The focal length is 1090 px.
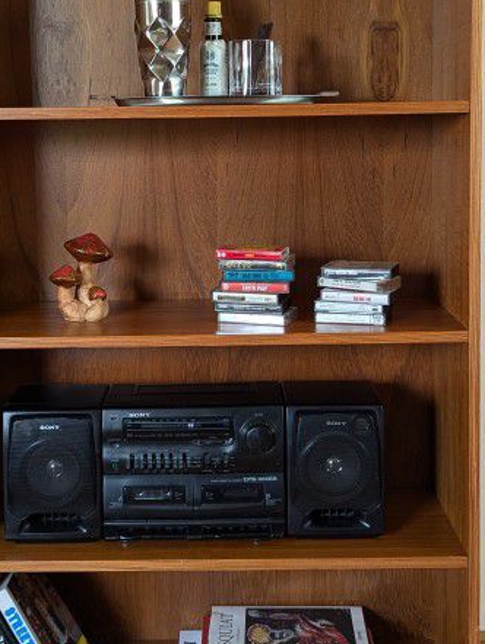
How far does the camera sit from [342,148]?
2140mm

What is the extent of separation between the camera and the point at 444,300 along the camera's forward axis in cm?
210

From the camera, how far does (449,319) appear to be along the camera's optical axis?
6.50ft

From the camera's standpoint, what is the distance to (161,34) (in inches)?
75.4

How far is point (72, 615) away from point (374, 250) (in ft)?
3.17

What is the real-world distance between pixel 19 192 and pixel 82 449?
549 mm

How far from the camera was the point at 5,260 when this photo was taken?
7.18ft

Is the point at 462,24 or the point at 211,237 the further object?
the point at 211,237

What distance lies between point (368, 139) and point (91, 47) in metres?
0.58

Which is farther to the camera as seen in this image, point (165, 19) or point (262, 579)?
point (262, 579)

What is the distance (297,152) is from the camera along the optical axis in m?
2.14

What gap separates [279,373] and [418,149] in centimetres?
53

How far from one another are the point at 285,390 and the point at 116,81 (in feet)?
2.26

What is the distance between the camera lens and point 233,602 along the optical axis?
2.33 m

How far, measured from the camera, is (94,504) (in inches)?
78.1

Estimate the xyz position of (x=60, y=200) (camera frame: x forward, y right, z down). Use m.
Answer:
(2.17, -0.36, -0.24)

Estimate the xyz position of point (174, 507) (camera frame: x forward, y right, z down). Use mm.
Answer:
(1985, -122, 330)

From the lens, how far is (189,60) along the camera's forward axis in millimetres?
2080

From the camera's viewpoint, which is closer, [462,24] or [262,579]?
[462,24]

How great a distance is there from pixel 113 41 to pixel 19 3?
197mm

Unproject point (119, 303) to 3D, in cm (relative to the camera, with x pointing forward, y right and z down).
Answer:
(218, -25, -4)
